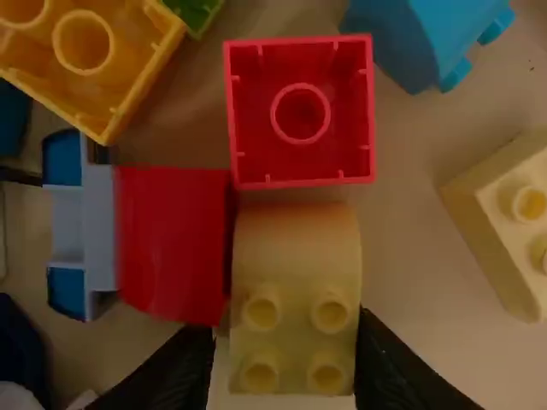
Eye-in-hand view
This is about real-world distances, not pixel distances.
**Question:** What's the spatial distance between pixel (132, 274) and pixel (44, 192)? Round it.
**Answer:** ~5cm

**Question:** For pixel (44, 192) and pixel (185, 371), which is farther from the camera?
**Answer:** pixel (44, 192)

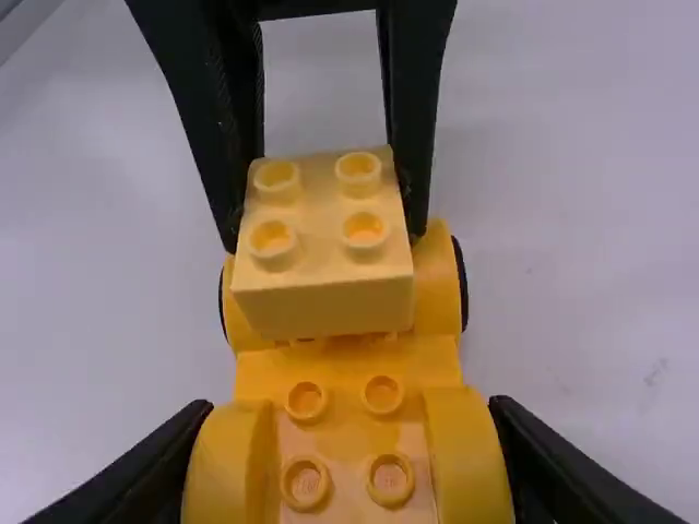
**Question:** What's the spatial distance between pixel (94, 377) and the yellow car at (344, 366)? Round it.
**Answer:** ~8cm

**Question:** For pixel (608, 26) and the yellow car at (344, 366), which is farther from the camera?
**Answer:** pixel (608, 26)

